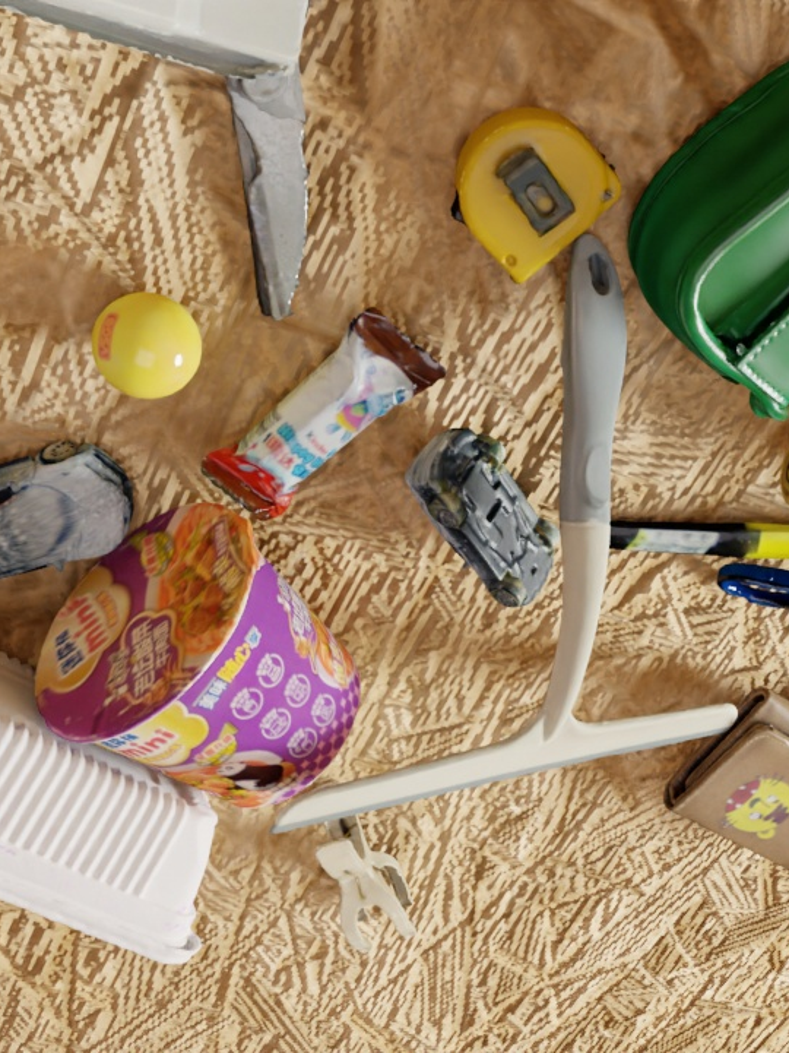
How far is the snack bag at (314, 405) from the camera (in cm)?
55.1
